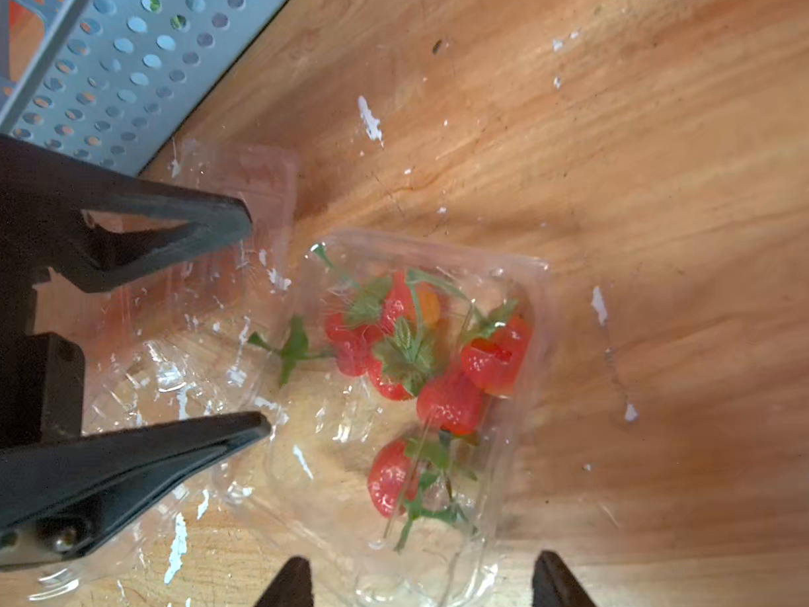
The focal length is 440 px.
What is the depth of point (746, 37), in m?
0.14
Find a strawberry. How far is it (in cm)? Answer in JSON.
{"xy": [449, 399], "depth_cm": 15.8}
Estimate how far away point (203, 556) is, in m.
0.23
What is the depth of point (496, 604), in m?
0.15
